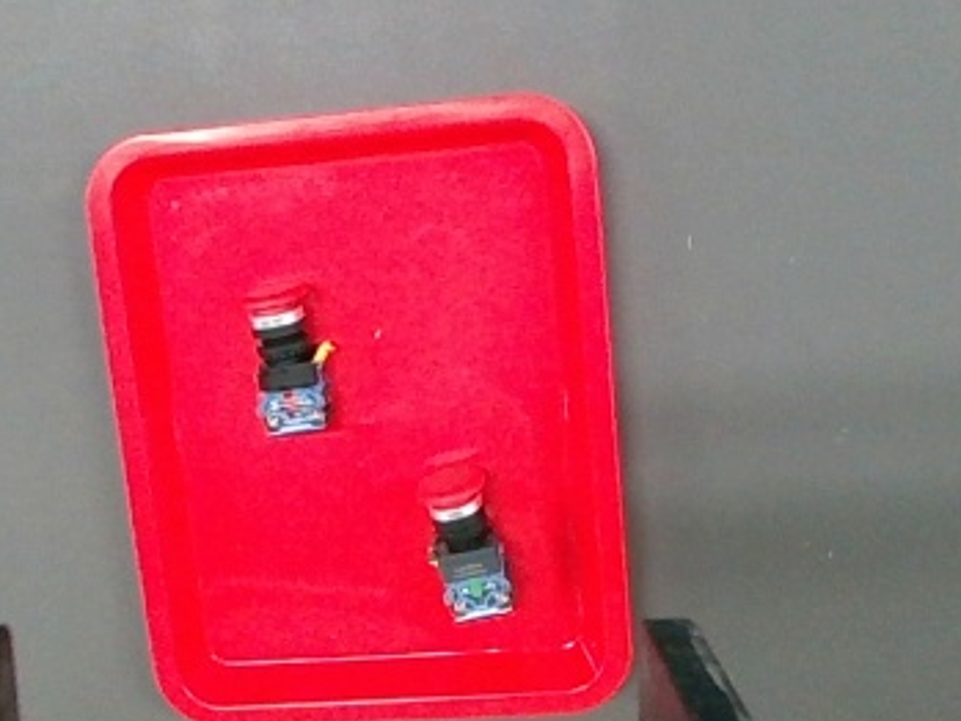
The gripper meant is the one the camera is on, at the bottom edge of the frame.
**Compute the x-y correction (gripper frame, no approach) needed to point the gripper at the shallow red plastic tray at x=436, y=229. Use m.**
Shift 0.029 m right and 0.058 m up.

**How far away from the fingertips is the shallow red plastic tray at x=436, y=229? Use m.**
Close to 0.417 m.

